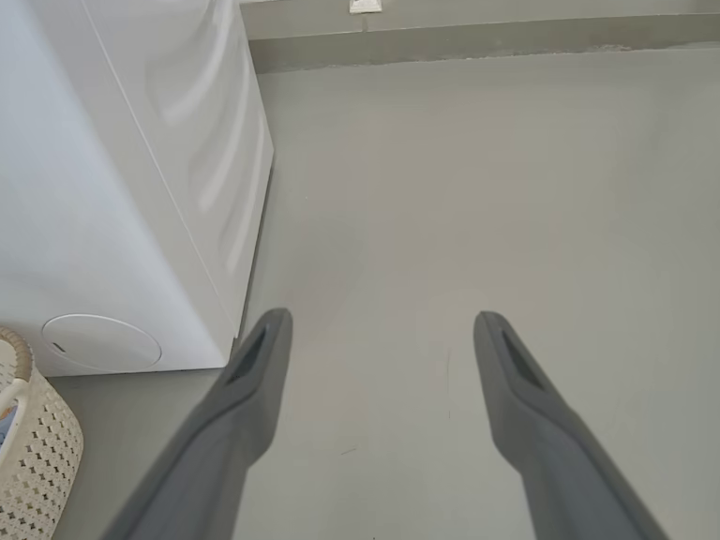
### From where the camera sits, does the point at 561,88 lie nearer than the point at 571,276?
No.

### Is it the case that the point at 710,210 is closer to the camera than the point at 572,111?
Yes.

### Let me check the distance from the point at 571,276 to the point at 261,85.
25in.

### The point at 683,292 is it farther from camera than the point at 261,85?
No.

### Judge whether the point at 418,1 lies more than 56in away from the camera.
No.

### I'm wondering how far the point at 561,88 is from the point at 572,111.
3in.

